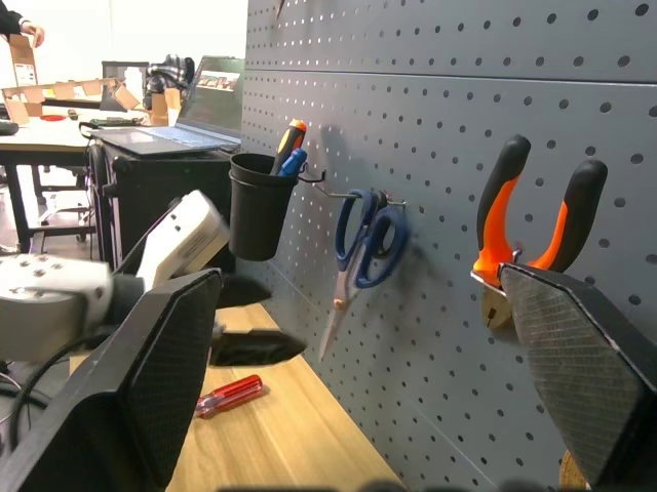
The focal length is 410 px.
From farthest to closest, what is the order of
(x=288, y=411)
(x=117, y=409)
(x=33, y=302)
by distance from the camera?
(x=288, y=411) → (x=33, y=302) → (x=117, y=409)

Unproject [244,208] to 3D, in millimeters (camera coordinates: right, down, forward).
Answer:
(-87, -44, 454)

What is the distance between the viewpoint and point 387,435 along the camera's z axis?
1.379ft

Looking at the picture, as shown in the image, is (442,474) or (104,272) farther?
(442,474)

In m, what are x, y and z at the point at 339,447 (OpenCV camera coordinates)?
(0.019, 0.219, 0.439)

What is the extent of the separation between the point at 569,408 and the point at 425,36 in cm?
33.0

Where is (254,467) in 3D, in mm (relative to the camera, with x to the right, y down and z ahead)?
(-69, 223, 404)

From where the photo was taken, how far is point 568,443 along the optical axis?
0.079 m

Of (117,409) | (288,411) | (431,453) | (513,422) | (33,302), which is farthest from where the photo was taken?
(288,411)

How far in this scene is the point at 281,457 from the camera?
16.51 inches

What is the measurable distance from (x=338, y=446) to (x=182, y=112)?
1.020 metres

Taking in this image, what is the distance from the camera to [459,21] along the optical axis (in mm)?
302

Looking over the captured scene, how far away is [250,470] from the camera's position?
401 millimetres

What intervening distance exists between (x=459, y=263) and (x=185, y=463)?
33.1 centimetres

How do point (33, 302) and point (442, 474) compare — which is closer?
point (33, 302)

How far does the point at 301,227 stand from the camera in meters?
0.563

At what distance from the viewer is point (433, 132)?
32.8cm

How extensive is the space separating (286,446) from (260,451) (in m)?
0.029

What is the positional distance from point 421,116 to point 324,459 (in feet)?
1.161

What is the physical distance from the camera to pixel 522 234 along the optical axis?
0.265 meters

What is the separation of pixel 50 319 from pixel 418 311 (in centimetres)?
27.7

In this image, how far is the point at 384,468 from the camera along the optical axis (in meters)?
0.418

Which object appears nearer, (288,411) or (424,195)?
(424,195)
